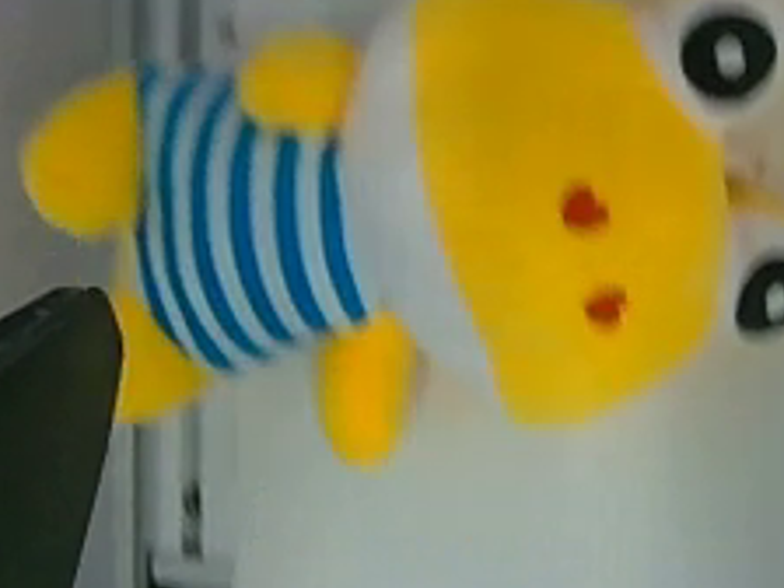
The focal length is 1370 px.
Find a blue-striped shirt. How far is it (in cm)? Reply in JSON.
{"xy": [243, 229], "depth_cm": 35.7}
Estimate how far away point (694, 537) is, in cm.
38.6
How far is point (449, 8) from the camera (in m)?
0.335
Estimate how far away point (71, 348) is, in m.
0.134
